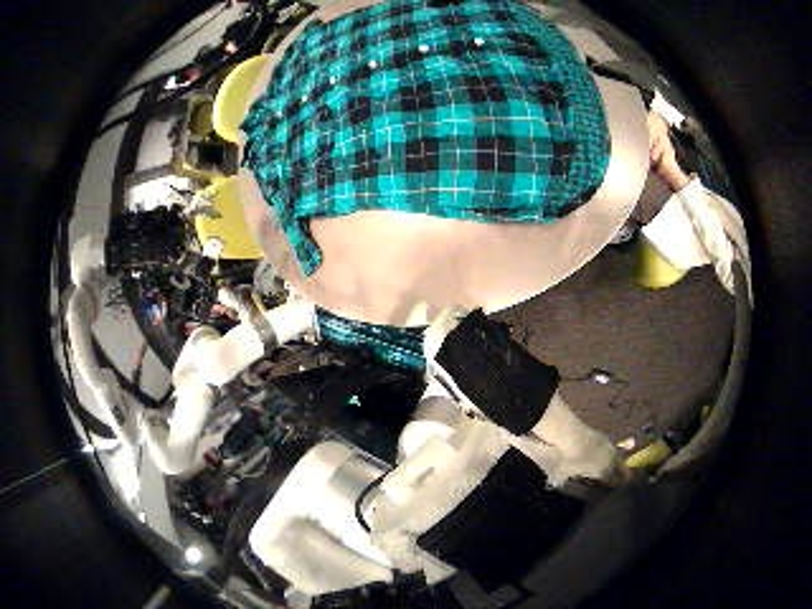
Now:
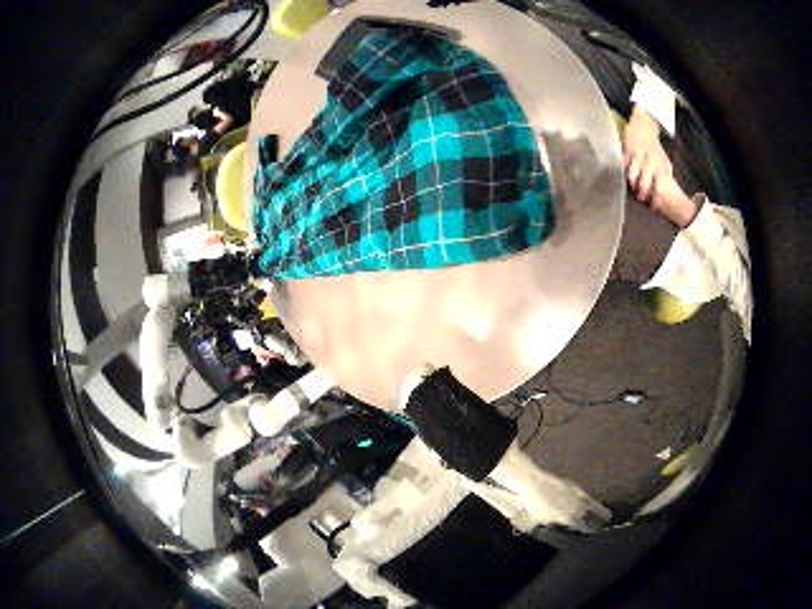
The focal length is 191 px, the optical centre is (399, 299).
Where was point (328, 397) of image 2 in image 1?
[299, 342]
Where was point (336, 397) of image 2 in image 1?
[309, 343]
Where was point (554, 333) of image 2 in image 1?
[627, 189]
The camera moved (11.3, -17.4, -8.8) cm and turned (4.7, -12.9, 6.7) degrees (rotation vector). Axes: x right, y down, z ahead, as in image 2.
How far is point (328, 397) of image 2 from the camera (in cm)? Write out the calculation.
In image 1: (299, 342)
Lens distortion: too large to triangulate
Depth by eye ≈ 68.4 cm
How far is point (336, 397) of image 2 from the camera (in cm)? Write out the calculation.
In image 1: (309, 343)
Lens distortion: too large to triangulate
Depth by eye ≈ 68.4 cm
